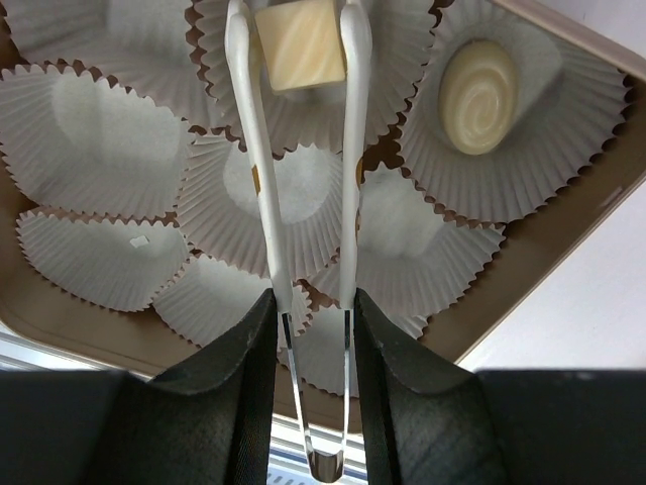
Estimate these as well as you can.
Which side of the image has the tan box seen at 133,341 in it, right or left? Answer in JSON. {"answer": "left"}
Swinging the camera right or left: which one points it more at the tan box seen at 133,341? Answer in JSON. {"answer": "left"}
